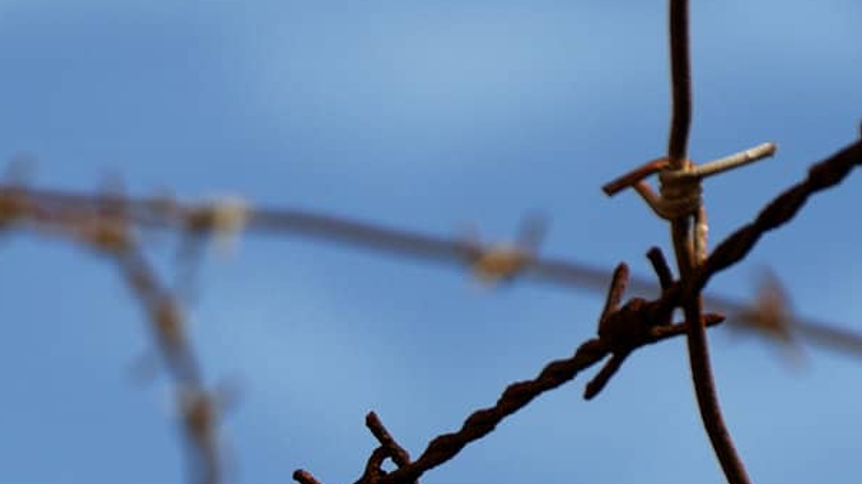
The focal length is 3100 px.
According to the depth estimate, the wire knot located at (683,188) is 97.9 cm from the camera.
